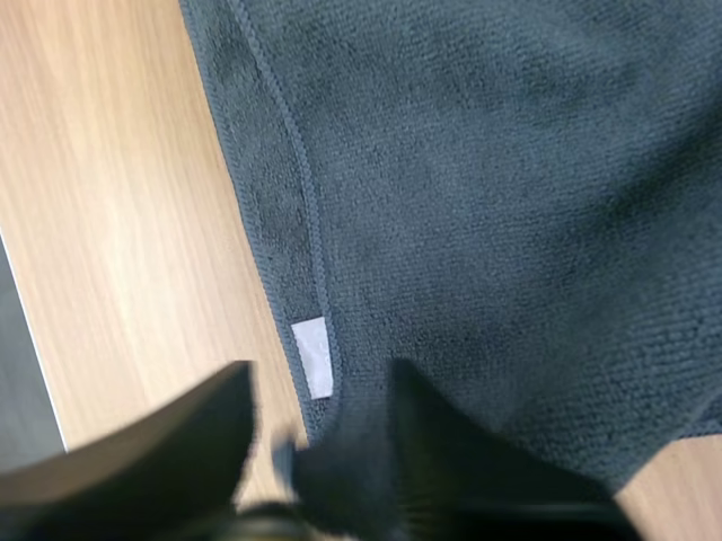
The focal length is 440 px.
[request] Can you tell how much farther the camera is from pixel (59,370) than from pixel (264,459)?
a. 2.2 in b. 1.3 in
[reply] b
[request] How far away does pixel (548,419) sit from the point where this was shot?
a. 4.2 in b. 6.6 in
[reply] a
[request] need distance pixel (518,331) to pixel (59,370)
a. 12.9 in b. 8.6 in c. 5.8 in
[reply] b
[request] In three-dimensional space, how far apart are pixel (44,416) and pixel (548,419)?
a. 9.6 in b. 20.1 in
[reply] a
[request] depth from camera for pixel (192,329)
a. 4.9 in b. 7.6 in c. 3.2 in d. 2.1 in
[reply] b
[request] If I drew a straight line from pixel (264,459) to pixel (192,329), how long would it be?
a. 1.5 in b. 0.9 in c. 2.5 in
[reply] c
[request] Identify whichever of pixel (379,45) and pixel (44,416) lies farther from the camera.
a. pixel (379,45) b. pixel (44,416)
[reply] b
